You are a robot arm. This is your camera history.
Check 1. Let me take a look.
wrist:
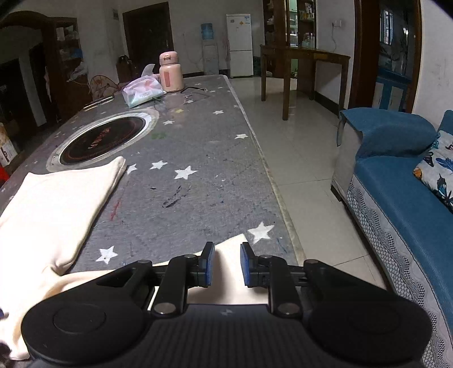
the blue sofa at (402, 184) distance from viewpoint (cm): 66.8
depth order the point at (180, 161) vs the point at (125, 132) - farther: point at (125, 132)
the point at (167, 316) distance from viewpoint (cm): 5.3
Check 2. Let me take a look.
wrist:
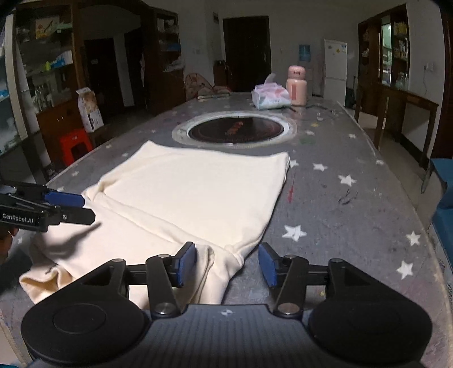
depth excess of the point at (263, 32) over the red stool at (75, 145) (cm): 195.8
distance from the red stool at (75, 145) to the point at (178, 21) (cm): 345.1
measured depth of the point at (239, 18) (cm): 341.7
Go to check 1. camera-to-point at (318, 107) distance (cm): 237.2
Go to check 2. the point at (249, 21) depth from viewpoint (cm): 342.6
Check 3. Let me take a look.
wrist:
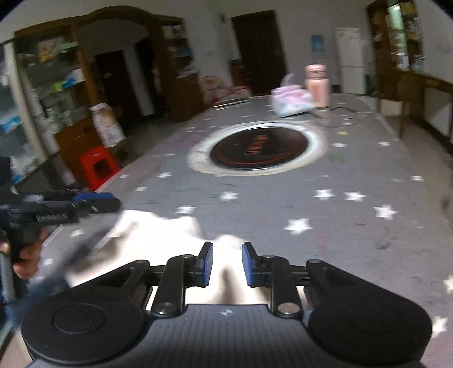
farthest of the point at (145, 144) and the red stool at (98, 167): point at (145, 144)
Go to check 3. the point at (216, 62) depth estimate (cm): 353.9
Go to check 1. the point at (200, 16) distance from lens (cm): 320.8
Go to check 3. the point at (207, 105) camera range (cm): 384.9
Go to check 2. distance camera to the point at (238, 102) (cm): 76.4
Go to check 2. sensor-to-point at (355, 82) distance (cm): 337.9
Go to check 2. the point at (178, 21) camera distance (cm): 308.9
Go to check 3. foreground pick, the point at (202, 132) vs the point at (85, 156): point at (202, 132)
